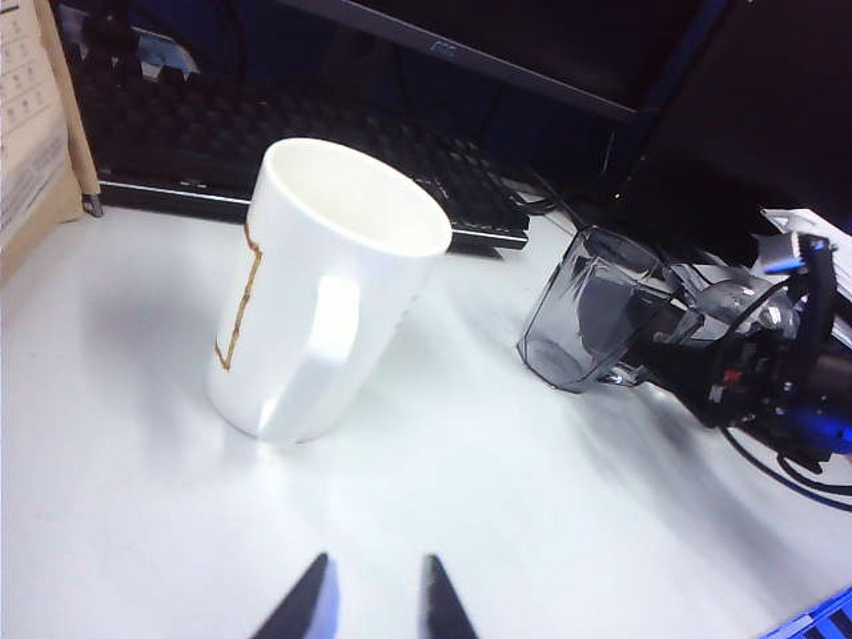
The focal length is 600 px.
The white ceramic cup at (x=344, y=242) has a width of 7.1 cm.
